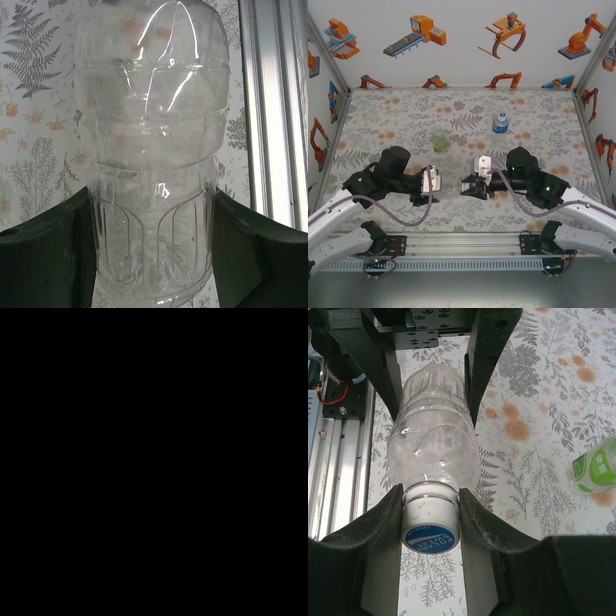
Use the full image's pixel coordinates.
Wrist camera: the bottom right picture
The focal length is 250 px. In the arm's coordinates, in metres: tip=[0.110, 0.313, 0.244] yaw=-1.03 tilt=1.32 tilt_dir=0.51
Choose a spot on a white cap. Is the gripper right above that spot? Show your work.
White cap: at (430, 529)
Spot straight below the gripper: (432, 492)
Gap right in the picture ≈ -0.002 m
Gap up in the picture ≈ -0.025 m
Picture right, in the arm's axes = (cos(yaw), sin(yaw)) = (cos(-1.03), sin(-1.03)) = (0.515, -0.857)
Picture up, in the arm's axes = (-sin(yaw), cos(yaw)) = (0.857, 0.515)
Move = gap right × picture right + gap up × picture up = -0.002 × (0.515, -0.857) + (-0.025) × (0.857, 0.515) = (-0.022, -0.011) m
New position = tip + move = (0.110, 0.313) + (-0.022, -0.011) = (0.088, 0.302) m
Length of the move = √((-0.022)² + (-0.011)²) = 0.025 m
Lined up (within 0.02 m)? 0.025 ≥ 0.02, so no
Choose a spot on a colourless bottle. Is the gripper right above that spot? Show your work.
Colourless bottle: at (433, 445)
Spot straight below the gripper: (432, 492)
Gap right in the picture ≈ 0.000 m
Gap up in the picture ≈ 0.031 m
Picture right, in the arm's axes = (cos(yaw), sin(yaw)) = (cos(-1.03), sin(-1.03)) = (0.515, -0.857)
Picture up, in the arm's axes = (-sin(yaw), cos(yaw)) = (0.857, 0.515)
Move = gap right × picture right + gap up × picture up = 0.000 × (0.515, -0.857) + 0.031 × (0.857, 0.515) = (0.027, 0.016) m
New position = tip + move = (0.110, 0.313) + (0.027, 0.016) = (0.137, 0.329) m
Length of the move = √(0.027² + 0.016²) = 0.031 m
Lined up (within 0.02 m)? 0.031 ≥ 0.02, so no
